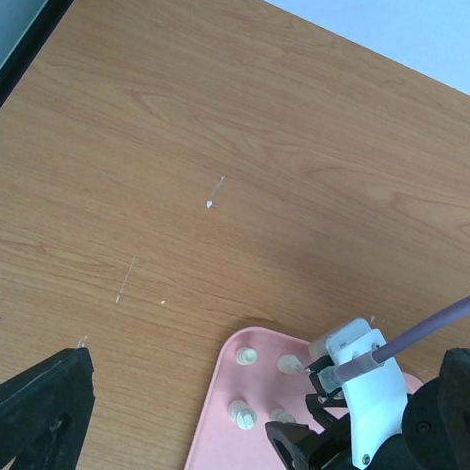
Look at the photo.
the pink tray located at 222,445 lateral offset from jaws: left by 0.038 m
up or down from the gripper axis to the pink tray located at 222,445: down
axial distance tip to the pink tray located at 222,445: 0.156 m
